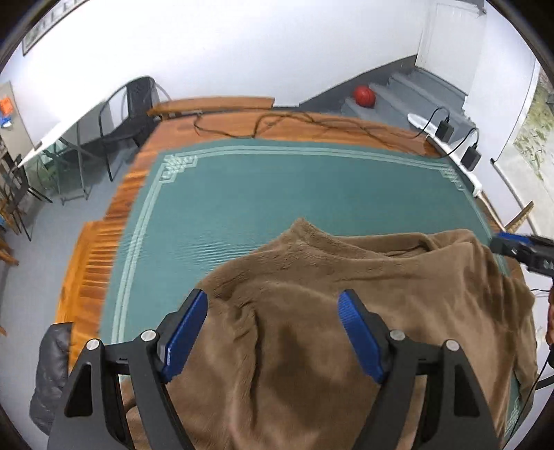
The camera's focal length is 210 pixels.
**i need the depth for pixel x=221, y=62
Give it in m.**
1.182

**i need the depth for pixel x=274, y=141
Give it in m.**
0.404

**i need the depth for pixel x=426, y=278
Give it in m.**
0.211

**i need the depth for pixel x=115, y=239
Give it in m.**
0.269

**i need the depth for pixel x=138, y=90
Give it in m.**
1.145

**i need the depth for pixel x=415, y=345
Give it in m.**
0.060

